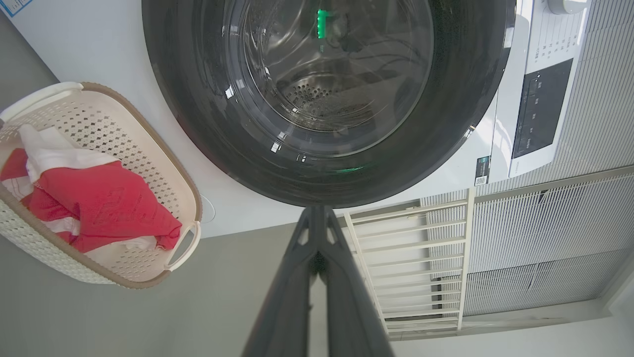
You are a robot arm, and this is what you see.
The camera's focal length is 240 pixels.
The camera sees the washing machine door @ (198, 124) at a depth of 16 inches.
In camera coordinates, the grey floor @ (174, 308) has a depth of 22 inches.
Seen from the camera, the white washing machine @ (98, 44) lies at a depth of 14 inches.
